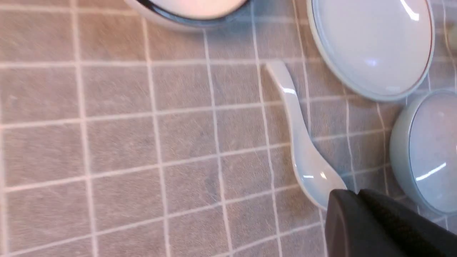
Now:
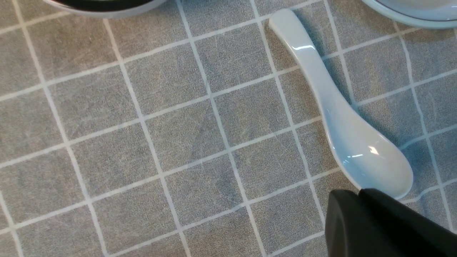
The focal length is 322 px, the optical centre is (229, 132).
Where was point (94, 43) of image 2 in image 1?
[130, 42]
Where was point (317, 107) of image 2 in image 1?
[289, 136]
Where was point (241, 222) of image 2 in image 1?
[216, 218]
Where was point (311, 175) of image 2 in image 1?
[274, 187]
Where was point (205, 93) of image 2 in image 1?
[210, 105]
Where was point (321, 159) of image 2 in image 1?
[283, 176]
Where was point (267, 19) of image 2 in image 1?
[264, 63]
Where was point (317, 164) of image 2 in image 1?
[280, 180]
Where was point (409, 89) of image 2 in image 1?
[345, 137]
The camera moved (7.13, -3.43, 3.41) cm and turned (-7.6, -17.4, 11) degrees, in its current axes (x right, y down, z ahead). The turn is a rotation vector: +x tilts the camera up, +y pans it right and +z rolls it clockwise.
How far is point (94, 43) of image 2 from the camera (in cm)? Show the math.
Same point in image 1: (130, 42)
Lens distortion: small
With the camera's turn undone = (130, 42) rotated by (7.6, 17.4, -11) degrees = (209, 12)
Parallax in x = 209 − 94 = 115 px
Pixels from centre = 209 − 229 = -20 px
Depth = (focal length × move right − pixels from centre × move ahead) ÷ parallax = (322 × 7.13 − (-20) × 3.41) ÷ 115 = (2295.86 − (-68.2)) ÷ 115 = 2364.06 ÷ 115 = 20.6 cm
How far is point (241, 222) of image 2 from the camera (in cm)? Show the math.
Same point in image 1: (216, 218)
Lens distortion: small
With the camera's turn undone = (216, 218) rotated by (7.6, 17.4, -11) degrees = (327, 167)
Parallax in x = 327 − 241 = 86 px
Pixels from centre = 327 − 229 = 98 px
Depth = (focal length × move right − pixels from centre × move ahead) ÷ parallax = (322 × 7.13 − 98 × 3.41) ÷ 86 = (2295.86 − 334.18) ÷ 86 = 1961.68 ÷ 86 = 22.8 cm
